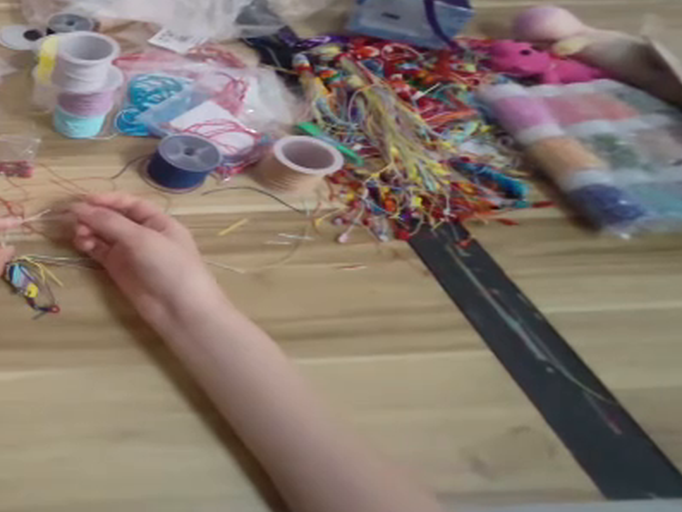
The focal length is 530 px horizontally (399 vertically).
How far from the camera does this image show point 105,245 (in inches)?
15.42

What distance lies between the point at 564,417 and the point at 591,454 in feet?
0.077

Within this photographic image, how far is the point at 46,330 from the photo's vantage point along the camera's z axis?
35.7cm

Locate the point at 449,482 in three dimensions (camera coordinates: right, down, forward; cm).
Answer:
(4.6, 16.4, 45.3)

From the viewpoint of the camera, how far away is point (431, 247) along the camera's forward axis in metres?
0.549

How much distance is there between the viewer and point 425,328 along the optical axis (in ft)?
1.654

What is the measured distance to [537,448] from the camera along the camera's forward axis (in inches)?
19.38

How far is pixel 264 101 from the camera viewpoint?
21.90 inches

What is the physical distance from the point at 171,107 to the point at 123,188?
118 mm

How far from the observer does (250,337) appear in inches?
14.22

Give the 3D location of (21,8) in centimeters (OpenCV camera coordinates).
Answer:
(-27.1, -34.5, 50.1)

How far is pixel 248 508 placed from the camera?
0.382 m

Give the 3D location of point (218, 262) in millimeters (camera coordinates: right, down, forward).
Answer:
(-67, 15, 451)

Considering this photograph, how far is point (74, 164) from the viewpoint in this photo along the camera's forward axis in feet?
1.427
